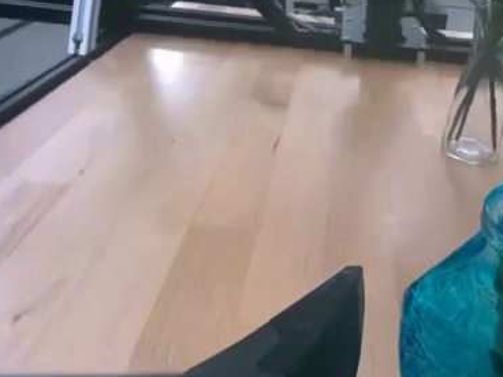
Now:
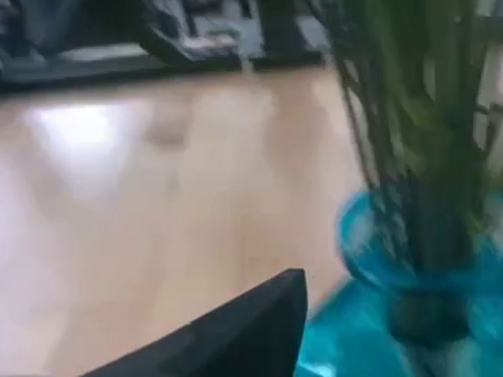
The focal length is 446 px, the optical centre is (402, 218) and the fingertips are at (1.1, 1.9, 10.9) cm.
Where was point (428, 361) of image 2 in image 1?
out of view
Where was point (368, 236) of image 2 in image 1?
[501, 214]
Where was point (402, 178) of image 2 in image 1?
out of view
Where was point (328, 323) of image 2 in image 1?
[448, 267]
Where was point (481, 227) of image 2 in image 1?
out of view
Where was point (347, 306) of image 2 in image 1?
[469, 256]
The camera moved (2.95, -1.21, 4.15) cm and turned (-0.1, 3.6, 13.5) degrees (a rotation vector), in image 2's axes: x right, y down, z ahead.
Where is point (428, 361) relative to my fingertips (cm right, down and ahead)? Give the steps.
Match in image 1: out of view, so can't triangulate
Depth ≈ 11.8 cm
Right of the camera = (x - centre x) × depth / focal length = (428 - 402) × 11.8 / 446 = 0.7 cm
Down from the camera = (y - centre y) × depth / focal length = (361 - 218) × 11.8 / 446 = 3.8 cm
Offset = (right, down, depth) - fingertips = (0.7, 3.8, 11.8) - (1.1, 1.9, 10.9) = (-0.4, 1.9, 0.9) cm
Would closing now pinch that exact spot? no
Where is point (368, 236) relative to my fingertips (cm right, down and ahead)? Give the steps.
Match in image 1: (501, 214)
Lens distortion: small
Without the rotation = (501, 214) rotated by (0.1, -3.6, -13.5) degrees = (469, 194)
Shift in x = 469 - 368 = 101 px
Pixels from centre = 469 - 402 = 67 px
Depth = (focal length × move right - pixels from centre × move ahead) / shift = (446 × 2.95 - 67 × 4.15) / 101 = (1315.7 - 278.05) / 101 = 1037.65 / 101 = 10.3 cm
Right of the camera = (x - centre x) × depth / focal length = (368 - 402) × 10.3 / 446 = -0.8 cm
Down from the camera = (y - centre y) × depth / focal length = (236 - 218) × 10.3 / 446 = 0.4 cm
Offset = (right, down, depth) - fingertips = (-0.8, 0.4, 10.3) - (1.1, 1.9, 10.9) = (-1.9, -1.5, -0.6) cm
Would closing now pinch that exact spot? maybe
